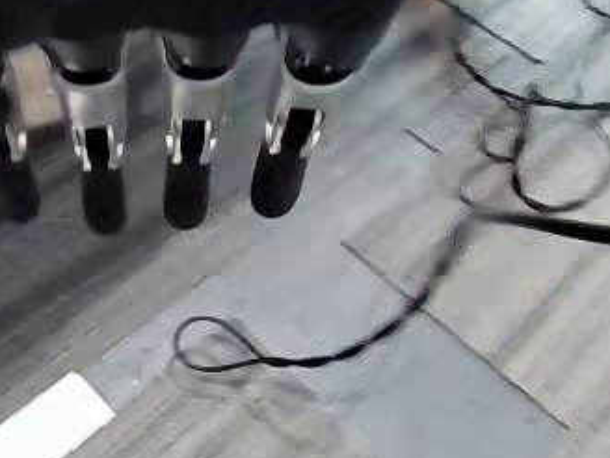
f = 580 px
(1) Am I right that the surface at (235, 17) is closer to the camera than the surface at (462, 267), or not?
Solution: Yep
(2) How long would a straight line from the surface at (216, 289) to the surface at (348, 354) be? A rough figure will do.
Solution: 17 cm
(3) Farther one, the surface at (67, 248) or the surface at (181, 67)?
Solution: The surface at (67, 248)
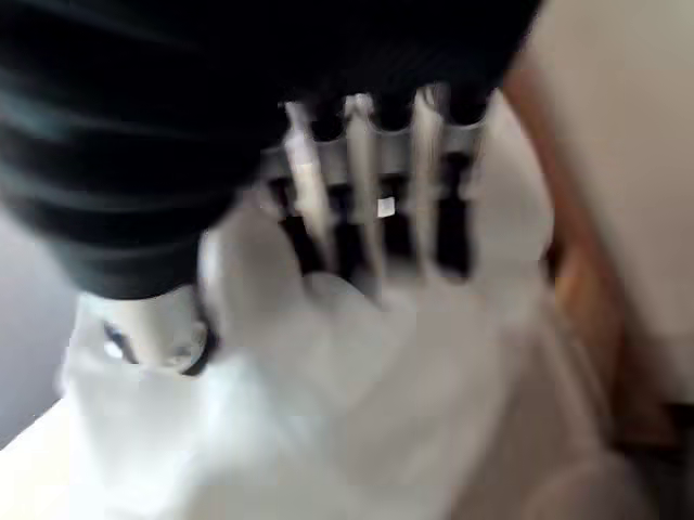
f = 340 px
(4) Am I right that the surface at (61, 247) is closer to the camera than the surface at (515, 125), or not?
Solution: Yep
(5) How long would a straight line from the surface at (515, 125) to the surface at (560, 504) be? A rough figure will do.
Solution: 19 cm
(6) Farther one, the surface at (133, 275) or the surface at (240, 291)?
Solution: The surface at (240, 291)
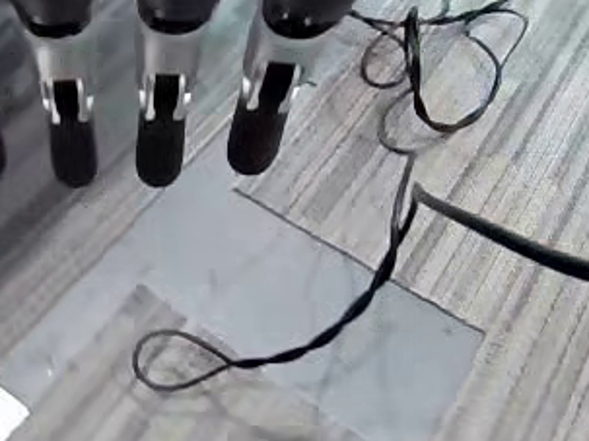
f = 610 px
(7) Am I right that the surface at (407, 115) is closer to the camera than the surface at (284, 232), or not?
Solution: Nope
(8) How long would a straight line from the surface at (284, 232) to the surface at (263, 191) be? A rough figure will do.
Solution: 6 cm
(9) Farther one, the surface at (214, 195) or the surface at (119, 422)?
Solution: The surface at (214, 195)
